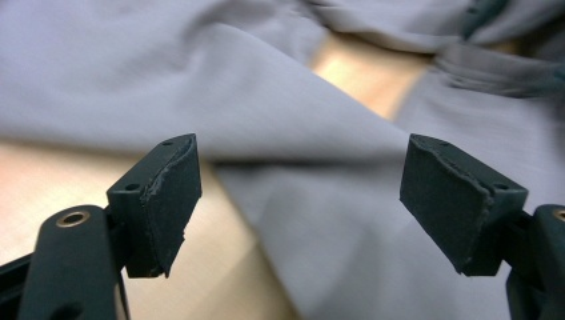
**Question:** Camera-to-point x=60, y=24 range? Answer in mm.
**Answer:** about 211 millimetres

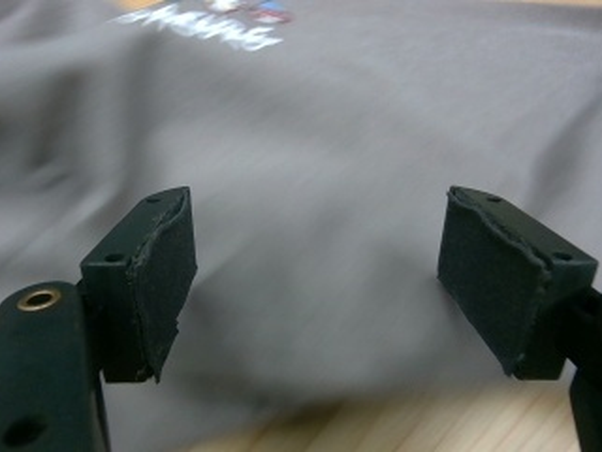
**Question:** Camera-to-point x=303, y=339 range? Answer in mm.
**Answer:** about 131 millimetres

